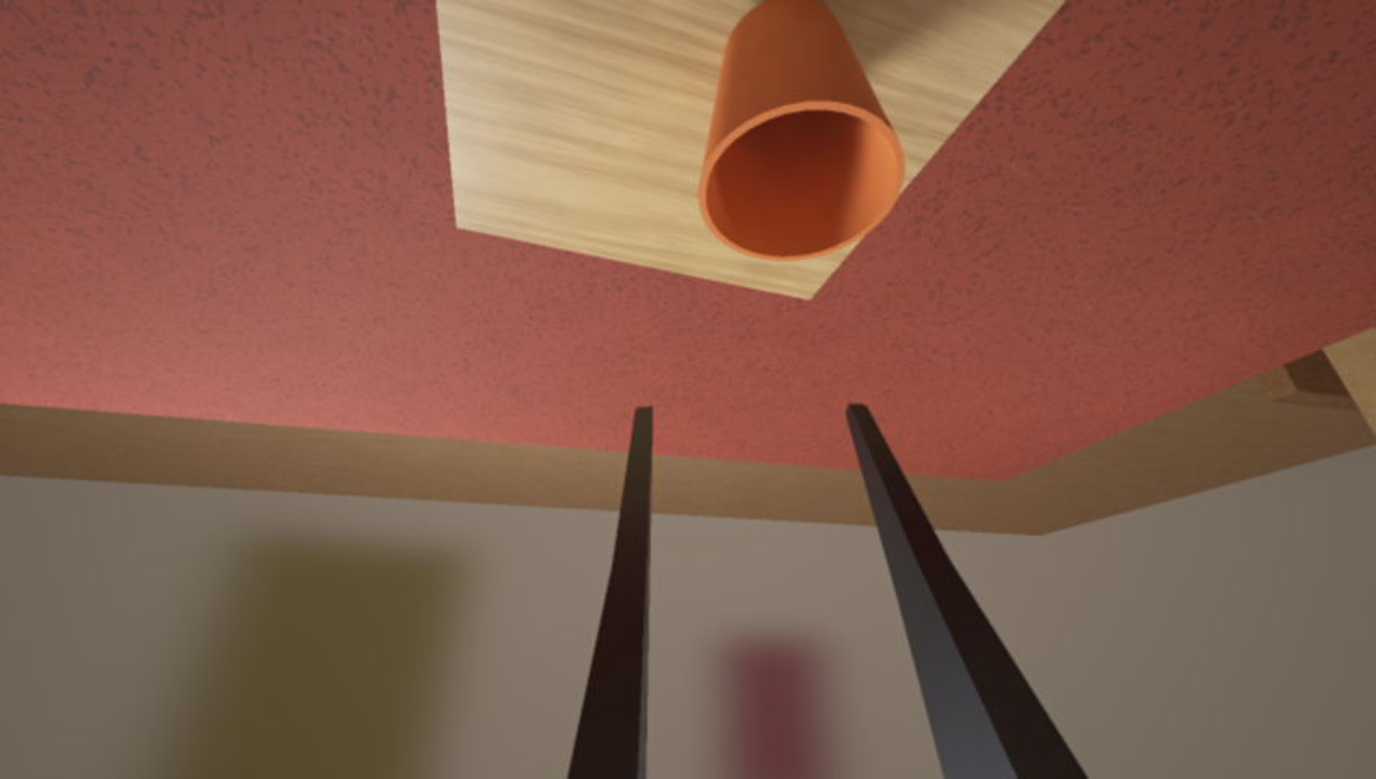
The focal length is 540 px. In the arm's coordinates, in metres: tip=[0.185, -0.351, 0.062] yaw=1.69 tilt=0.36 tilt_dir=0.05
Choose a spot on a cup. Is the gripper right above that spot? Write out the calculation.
Cup: pixel (800, 156)
Where the gripper would land: (735, 126)
Offset right in the picture ≈ 0.038 m
Offset up in the picture ≈ -0.051 m
Picture right, in the arm's axes = (cos(yaw), sin(yaw)) = (cos(1.69), sin(1.69)) = (-0.119, 0.993)
Picture up, in the arm's axes = (-sin(yaw), cos(yaw)) = (-0.993, -0.119)
Move = offset right × picture right + offset up × picture up = 0.038 × (-0.119, 0.993) + (-0.051) × (-0.993, -0.119) = (0.046, 0.044) m
Target = tip + move = (0.185, -0.351) + (0.046, 0.044) = (0.231, -0.307) m
Distance to move = √(0.046² + 0.044²) = 0.064 m
Lined up (within 0.02 m)? 0.064 ≥ 0.02, so no
